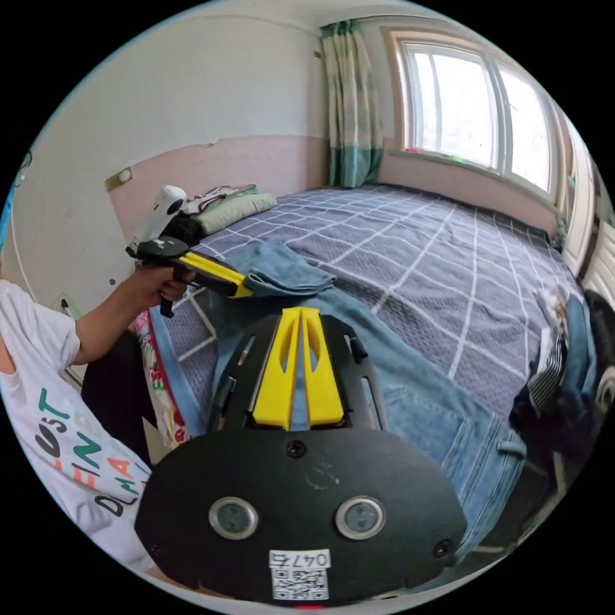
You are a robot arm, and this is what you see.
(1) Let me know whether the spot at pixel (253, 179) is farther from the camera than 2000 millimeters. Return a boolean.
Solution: false
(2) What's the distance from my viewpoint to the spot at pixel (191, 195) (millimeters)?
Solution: 816 millimeters.
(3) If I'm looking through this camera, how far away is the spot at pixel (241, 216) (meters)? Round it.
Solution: Close to 0.79 meters.
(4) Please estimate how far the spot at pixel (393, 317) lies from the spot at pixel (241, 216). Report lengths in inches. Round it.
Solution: Around 33 inches, point to point.
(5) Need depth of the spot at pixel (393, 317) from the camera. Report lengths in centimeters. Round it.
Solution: About 30 centimeters.
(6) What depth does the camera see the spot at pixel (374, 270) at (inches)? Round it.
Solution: Roughly 16 inches from the viewpoint.
